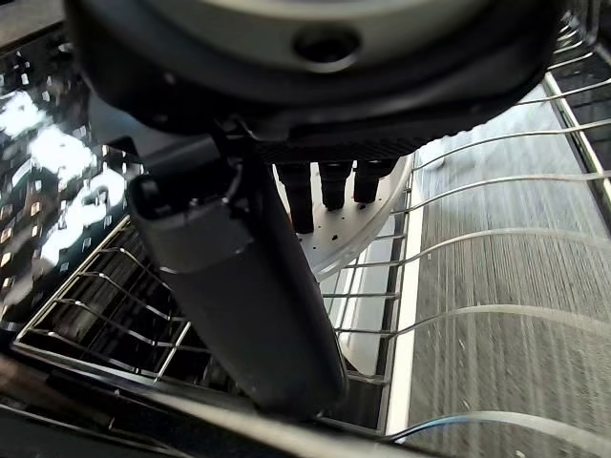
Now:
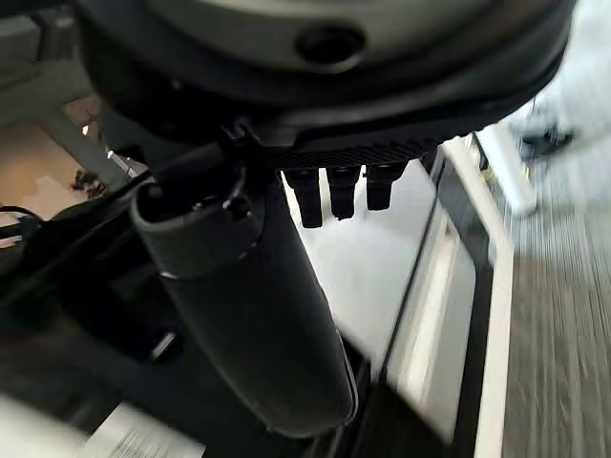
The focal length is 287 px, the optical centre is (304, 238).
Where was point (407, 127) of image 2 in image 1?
on the gripper
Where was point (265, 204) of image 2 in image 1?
on the gripper
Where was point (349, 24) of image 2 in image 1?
on the gripper
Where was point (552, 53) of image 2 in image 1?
on the gripper
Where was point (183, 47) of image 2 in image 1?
on the gripper
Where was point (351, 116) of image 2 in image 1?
on the gripper
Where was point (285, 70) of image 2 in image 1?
on the gripper
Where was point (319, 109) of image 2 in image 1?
on the gripper
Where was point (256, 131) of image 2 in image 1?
on the gripper
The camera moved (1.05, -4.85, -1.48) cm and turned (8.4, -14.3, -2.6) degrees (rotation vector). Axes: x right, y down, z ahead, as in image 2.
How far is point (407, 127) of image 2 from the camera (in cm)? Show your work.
In image 1: it moves with the camera, so can't triangulate
Depth ≈ 5.7 cm
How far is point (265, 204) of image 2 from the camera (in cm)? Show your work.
In image 1: it moves with the camera, so can't triangulate
Depth ≈ 6.5 cm
